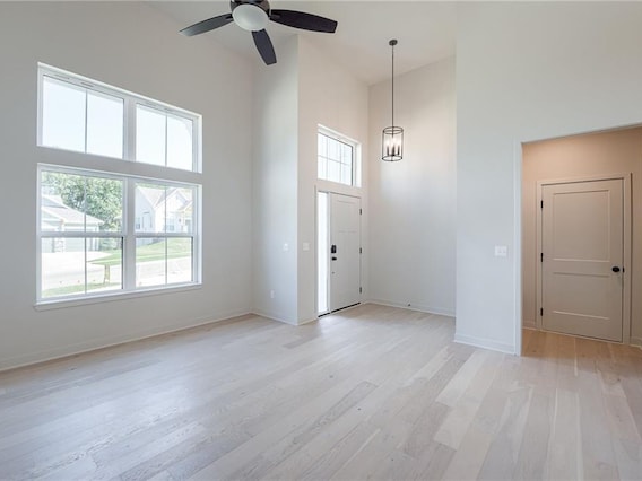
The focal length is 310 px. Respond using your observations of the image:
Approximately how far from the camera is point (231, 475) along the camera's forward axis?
170cm

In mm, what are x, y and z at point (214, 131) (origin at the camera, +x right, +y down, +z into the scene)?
(-1645, -1682, 4715)

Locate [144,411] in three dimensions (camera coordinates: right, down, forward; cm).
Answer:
(-134, 129, 231)

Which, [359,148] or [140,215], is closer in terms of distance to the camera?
[140,215]

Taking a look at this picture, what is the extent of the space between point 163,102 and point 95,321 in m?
2.92

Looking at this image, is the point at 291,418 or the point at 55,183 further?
the point at 55,183

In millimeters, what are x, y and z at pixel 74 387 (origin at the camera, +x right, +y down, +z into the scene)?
(-2154, 1286, 2669)

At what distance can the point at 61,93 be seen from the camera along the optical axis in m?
3.44

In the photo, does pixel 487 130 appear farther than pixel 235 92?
No

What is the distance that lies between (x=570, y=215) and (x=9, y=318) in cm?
652

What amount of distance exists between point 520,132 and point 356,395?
3220 mm

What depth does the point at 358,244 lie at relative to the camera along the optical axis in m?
5.86

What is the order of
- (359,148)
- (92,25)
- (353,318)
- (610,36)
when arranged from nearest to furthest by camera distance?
(610,36)
(92,25)
(353,318)
(359,148)

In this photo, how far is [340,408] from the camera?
2.35 metres

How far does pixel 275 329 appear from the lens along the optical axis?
14.3ft

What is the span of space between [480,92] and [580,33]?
3.11 feet

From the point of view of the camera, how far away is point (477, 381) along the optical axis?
2.79 m

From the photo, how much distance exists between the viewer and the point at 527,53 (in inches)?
131

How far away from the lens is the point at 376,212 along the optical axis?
5968 mm

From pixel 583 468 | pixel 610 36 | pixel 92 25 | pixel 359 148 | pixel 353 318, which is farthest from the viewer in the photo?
pixel 359 148

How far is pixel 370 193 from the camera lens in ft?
19.9

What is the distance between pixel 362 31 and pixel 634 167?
12.7 ft

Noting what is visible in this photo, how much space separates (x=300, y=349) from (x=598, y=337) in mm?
3736
